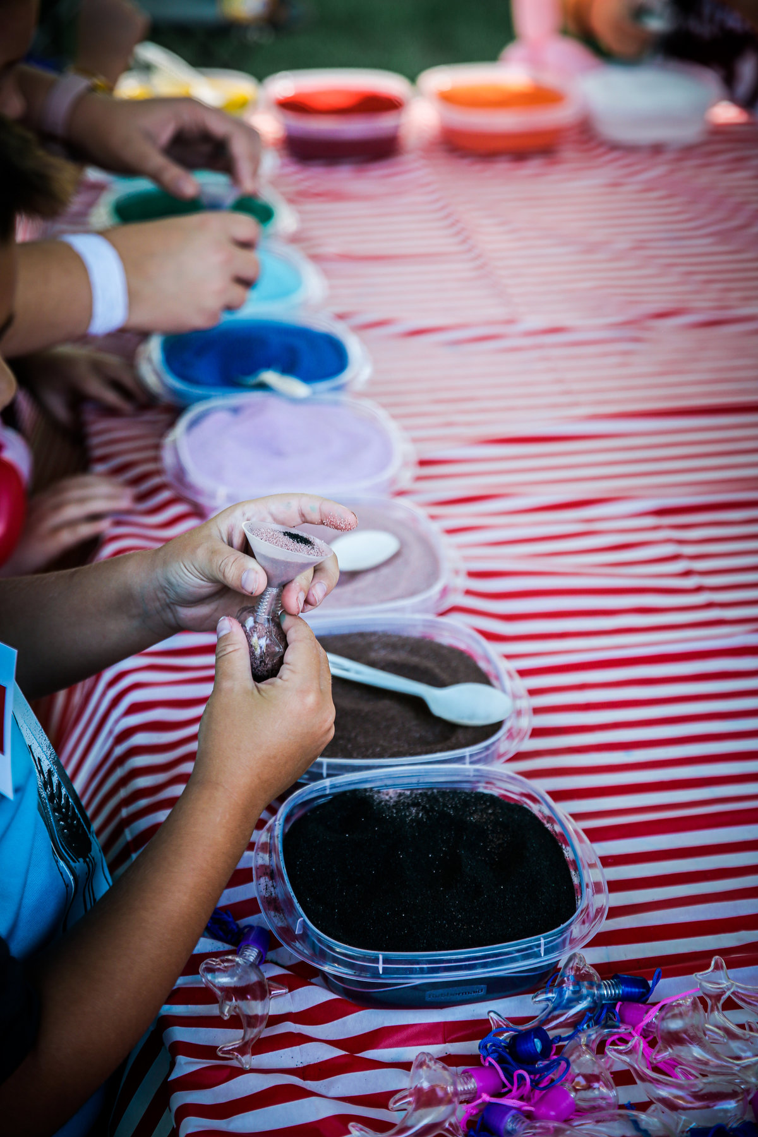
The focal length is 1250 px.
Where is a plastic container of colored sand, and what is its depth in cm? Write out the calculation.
Location: (431, 878)
Edges: (257, 888), (605, 892)
Size in pixels = √((605 − 257)² + (892 − 888)²) = 348 px
Actual size ≈ 15.9 cm
Depth = focal length × actual size ÷ size in pixels = 1250 × 15.9 ÷ 348 = 57.1 cm
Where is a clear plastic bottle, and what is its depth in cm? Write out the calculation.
Location: (242, 992)
Edges: (242, 1068), (247, 928)
Size in pixels = √((247 − 242)² + (1068 − 928)²) = 140 px
Actual size ≈ 6.4 cm
Depth = focal length × actual size ÷ size in pixels = 1250 × 6.4 ÷ 140 = 57.1 cm
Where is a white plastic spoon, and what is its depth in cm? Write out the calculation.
Location: (435, 697)
Edges: (331, 665), (508, 713)
Size in pixels = √((508 − 331)² + (713 − 665)²) = 183 px
Actual size ≈ 10.0 cm
Depth = focal length × actual size ÷ size in pixels = 1250 × 10.0 ÷ 183 = 68.3 cm
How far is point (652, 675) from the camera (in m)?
0.753
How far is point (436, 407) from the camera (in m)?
0.992
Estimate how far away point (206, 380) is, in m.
0.950
